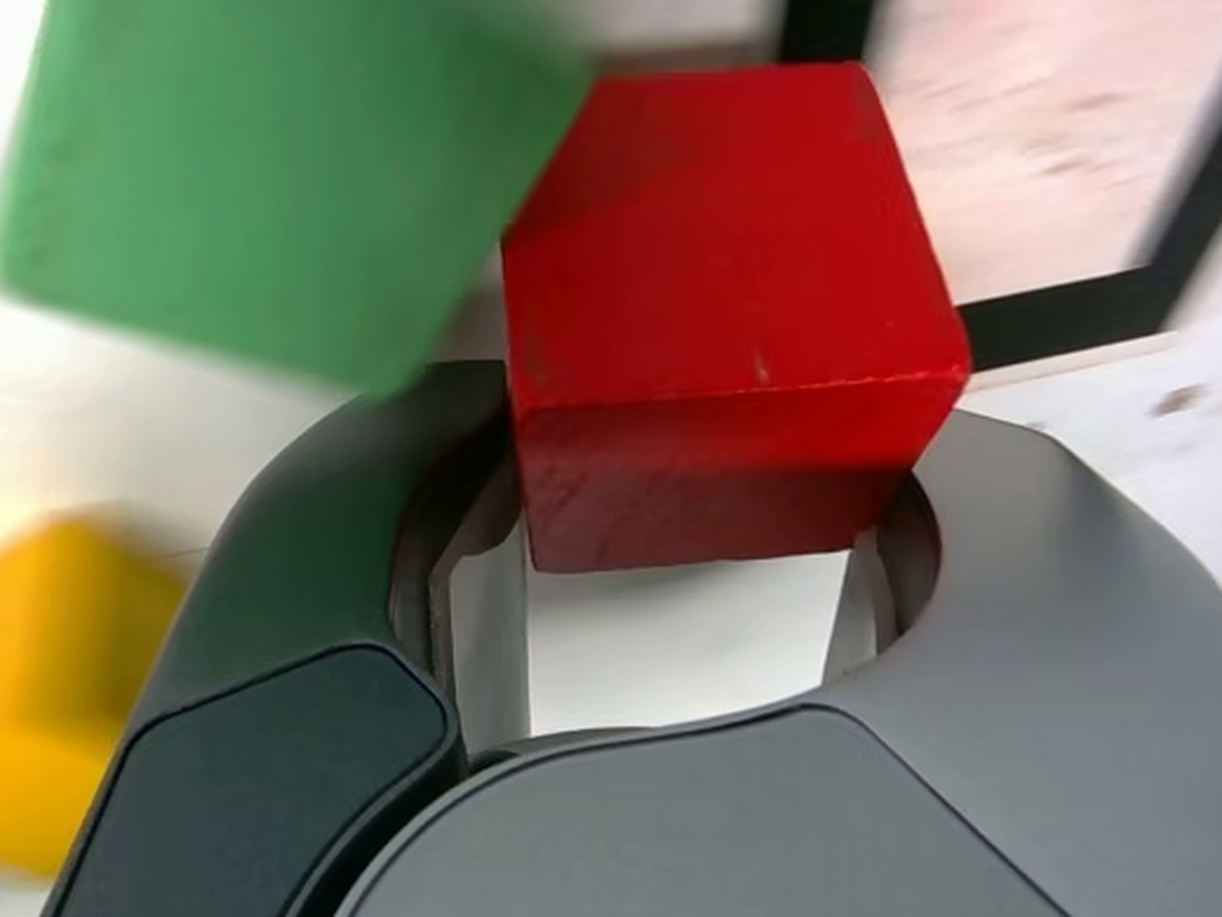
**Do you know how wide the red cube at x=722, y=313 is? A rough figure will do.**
~39 mm

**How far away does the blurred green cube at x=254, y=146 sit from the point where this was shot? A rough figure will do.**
~76 mm

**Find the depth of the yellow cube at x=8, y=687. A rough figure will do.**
~132 mm

